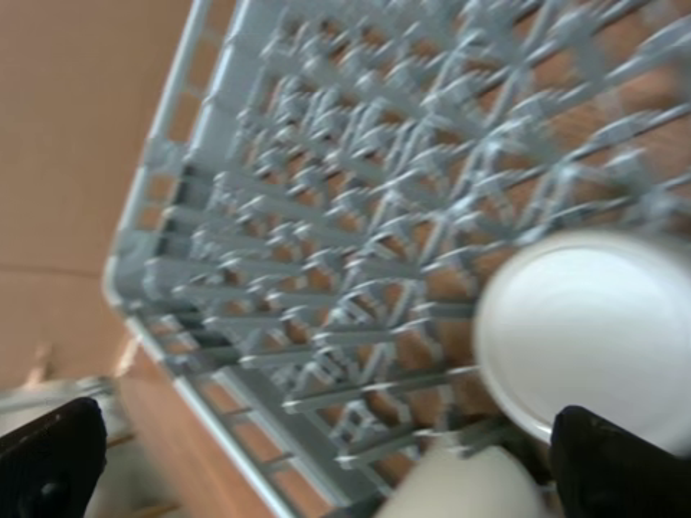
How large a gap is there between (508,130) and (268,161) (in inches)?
9.09

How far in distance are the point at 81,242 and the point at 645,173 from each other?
1.703 feet

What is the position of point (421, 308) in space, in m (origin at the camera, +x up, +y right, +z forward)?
(-0.036, 0.054, 0.342)

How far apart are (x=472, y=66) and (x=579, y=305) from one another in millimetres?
209

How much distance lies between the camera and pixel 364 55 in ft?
1.260

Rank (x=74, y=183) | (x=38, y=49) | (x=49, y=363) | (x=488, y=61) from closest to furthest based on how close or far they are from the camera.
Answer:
(x=488, y=61), (x=38, y=49), (x=74, y=183), (x=49, y=363)

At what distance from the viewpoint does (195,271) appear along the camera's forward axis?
499 millimetres

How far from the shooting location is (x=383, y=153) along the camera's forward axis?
1.249ft

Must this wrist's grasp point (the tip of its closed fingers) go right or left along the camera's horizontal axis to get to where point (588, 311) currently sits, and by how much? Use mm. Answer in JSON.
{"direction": "right", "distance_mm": 107}

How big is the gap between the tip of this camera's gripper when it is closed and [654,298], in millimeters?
157

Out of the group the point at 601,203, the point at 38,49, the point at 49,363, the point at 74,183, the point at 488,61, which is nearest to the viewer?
the point at 601,203

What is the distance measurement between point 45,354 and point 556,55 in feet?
1.920

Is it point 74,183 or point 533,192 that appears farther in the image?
point 74,183

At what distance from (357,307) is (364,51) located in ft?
0.688

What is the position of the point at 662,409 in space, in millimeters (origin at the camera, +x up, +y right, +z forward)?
(-58, 123, 183)

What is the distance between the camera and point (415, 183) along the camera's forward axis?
1.172ft

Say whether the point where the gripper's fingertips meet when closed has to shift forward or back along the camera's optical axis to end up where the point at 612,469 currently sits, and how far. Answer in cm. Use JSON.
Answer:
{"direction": "back", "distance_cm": 1.8}

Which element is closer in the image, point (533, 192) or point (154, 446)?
point (533, 192)

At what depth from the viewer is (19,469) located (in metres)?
0.068

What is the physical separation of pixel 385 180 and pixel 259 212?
0.465 ft

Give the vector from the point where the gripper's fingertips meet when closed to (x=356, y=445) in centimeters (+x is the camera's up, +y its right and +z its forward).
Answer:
(-10.6, 1.2, 25.7)

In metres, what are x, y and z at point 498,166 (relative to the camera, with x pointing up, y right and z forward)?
(0.063, 0.104, 0.322)

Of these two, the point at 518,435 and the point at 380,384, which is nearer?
the point at 518,435

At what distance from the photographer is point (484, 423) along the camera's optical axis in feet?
0.946

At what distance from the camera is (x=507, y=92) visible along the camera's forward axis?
320mm

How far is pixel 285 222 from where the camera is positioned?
0.435m

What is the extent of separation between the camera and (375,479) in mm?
356
